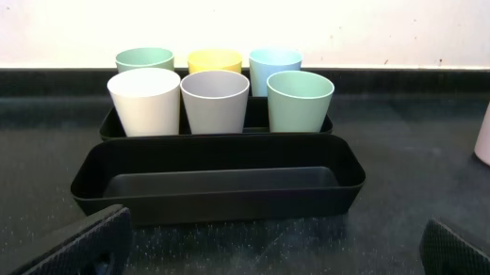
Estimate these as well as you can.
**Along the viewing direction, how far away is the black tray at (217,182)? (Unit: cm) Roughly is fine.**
Its depth is about 32 cm.

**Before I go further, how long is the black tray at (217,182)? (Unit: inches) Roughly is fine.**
Best guess, 10 in.

